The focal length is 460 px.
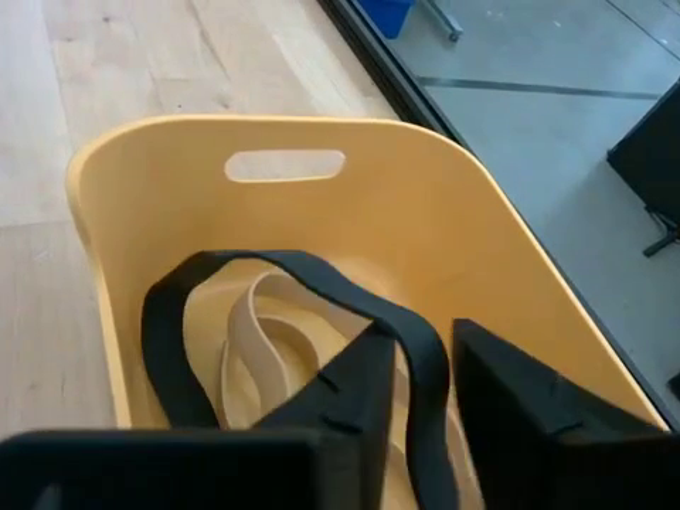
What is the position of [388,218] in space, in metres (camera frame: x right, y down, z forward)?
(0.023, -0.016, 0.208)

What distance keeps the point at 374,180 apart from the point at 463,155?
0.04m

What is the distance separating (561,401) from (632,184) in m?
2.56

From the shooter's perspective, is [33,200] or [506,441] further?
[33,200]

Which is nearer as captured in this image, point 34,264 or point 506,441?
point 506,441

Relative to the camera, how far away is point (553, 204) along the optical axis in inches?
74.08

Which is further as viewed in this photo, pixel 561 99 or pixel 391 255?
pixel 561 99

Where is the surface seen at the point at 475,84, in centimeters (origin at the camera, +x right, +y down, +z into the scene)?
(70.2, -88.2, 233.0)

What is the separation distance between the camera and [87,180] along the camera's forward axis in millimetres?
130

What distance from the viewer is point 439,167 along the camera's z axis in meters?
0.19

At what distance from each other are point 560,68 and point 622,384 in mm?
3231

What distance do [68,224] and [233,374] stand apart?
99mm

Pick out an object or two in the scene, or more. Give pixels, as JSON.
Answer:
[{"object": "tan band", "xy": [258, 340]}]

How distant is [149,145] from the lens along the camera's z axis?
14.5 cm

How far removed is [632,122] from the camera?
2.67 meters

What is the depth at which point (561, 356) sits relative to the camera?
15.3cm

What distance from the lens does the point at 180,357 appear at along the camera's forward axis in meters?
0.17

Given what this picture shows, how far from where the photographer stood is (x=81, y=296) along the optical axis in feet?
0.61
